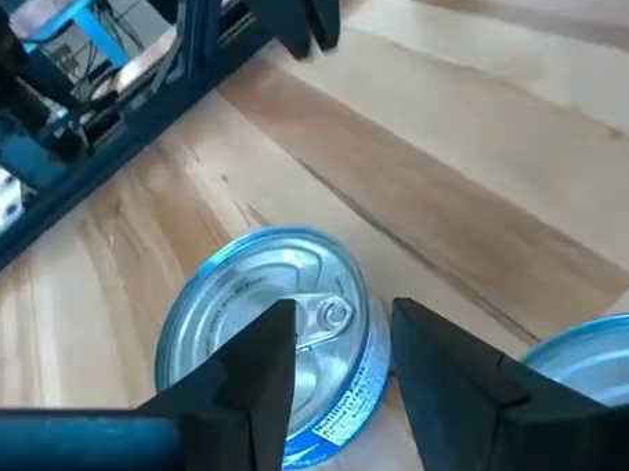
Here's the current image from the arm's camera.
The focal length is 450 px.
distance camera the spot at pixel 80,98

~36.7 cm

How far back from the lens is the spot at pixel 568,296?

~14.9 cm

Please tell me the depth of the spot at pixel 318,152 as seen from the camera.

~25.3 cm

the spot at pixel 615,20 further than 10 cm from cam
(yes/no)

yes

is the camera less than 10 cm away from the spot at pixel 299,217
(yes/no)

no

